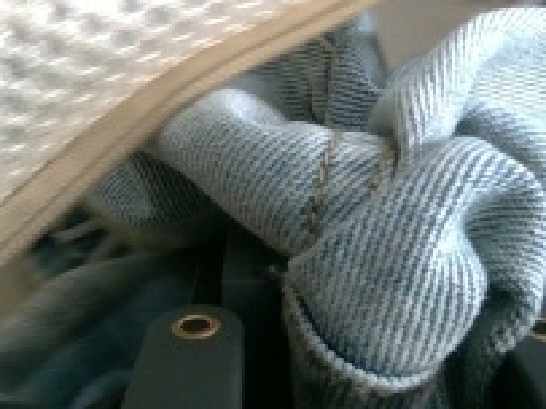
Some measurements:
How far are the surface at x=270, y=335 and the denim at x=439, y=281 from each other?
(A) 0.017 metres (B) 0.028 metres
B
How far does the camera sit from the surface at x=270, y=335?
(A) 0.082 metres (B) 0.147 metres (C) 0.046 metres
A
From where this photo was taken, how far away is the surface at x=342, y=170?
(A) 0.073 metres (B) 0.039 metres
A
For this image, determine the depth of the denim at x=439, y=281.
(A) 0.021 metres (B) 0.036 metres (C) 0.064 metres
C
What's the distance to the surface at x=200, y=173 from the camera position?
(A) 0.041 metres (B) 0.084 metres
B
